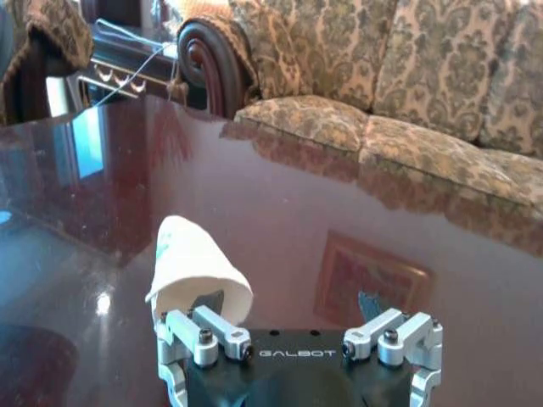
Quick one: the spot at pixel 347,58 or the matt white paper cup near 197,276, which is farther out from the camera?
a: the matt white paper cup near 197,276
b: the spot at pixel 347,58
b

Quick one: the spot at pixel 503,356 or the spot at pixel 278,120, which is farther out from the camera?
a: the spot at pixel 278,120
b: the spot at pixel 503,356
a

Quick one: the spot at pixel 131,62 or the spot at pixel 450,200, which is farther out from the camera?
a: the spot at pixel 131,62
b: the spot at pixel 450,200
a

